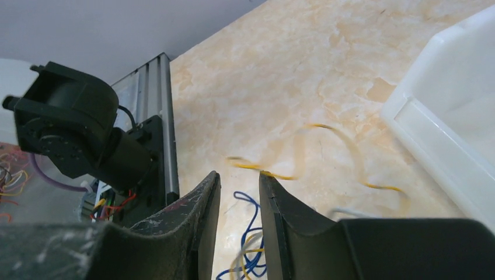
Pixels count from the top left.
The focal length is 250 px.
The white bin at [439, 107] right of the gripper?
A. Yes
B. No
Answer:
A.
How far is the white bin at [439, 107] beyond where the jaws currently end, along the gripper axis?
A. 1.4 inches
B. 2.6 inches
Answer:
B.
